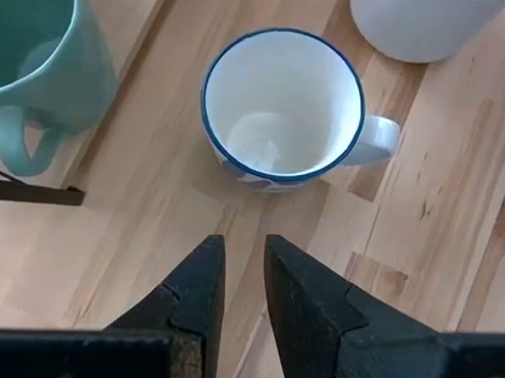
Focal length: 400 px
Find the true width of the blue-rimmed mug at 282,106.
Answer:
8 cm
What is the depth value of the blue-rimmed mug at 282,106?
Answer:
29 cm
